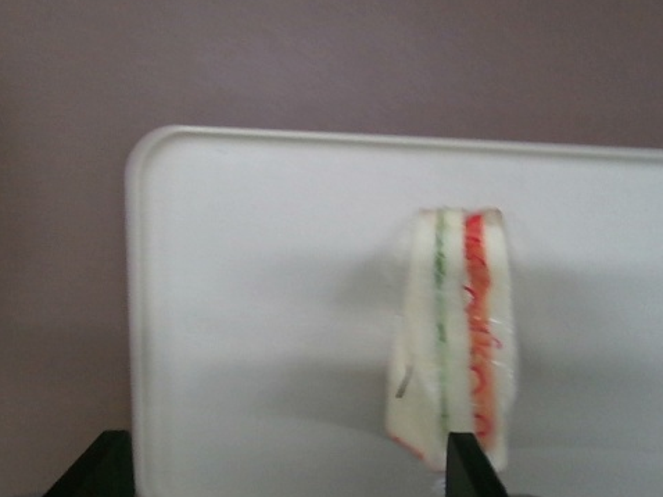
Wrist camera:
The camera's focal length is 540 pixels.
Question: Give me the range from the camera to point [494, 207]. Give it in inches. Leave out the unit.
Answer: 12.3

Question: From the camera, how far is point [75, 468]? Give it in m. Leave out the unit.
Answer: 0.123

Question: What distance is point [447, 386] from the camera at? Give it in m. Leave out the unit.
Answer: 0.269

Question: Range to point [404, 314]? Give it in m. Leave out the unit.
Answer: 0.288

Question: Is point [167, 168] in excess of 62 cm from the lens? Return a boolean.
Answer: false

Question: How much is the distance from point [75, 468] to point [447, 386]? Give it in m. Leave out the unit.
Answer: 0.188

